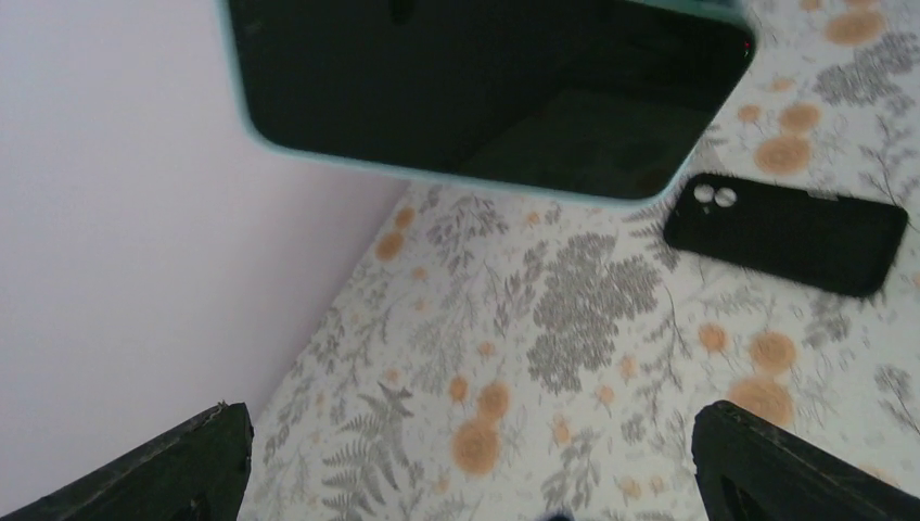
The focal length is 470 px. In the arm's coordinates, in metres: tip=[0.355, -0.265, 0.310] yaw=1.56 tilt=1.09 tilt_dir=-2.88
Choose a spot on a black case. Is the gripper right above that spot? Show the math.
Black case: pixel (787, 233)
Going straight down, the gripper lands: below the image
Gap right in the image ≈ 0.129 m
Gap up in the image ≈ 0.192 m
Image right, in the arm's axes = (cos(yaw), sin(yaw)) = (cos(1.56), sin(1.56)) = (0.011, 1.000)
Image up, in the arm's axes = (-sin(yaw), cos(yaw)) = (-1.000, 0.011)
Move = gap right · image right + gap up · image up = 0.129 · (0.011, 1.000) + 0.192 · (-1.000, 0.011) = (-0.191, 0.131) m
Target = tip + move = (0.355, -0.265) + (-0.191, 0.131) = (0.164, -0.134) m
Distance to move = √((-0.191)² + 0.131²) = 0.232 m
Lined up (within 0.02 m)? 0.232 ≥ 0.02, so no
